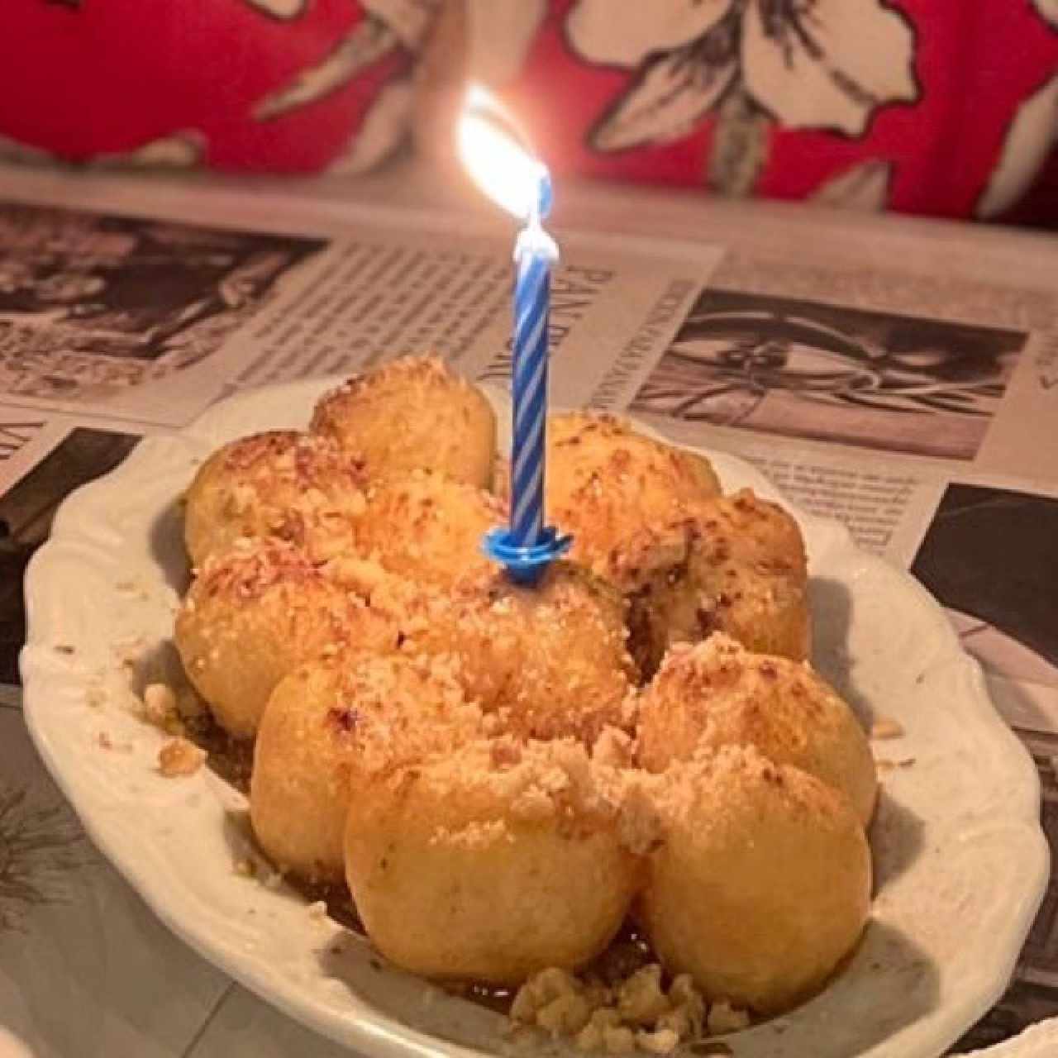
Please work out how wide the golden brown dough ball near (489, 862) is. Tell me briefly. The golden brown dough ball near (489, 862): about 4.2 centimeters.
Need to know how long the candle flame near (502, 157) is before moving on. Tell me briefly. 2.4 centimeters.
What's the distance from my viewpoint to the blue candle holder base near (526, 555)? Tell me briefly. It's about 51.6 centimeters away.
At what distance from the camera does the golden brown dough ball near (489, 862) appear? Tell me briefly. Looks like 46.6 centimeters.
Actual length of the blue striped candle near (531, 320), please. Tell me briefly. I'd guess 7.8 centimeters.
